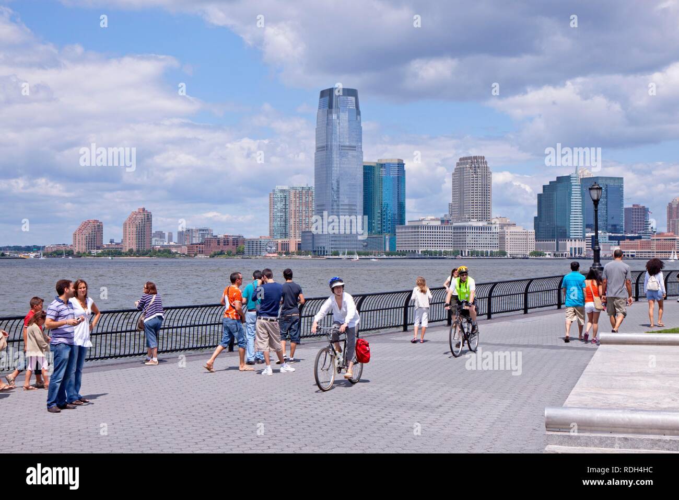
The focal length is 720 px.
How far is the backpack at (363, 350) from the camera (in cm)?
1222.7
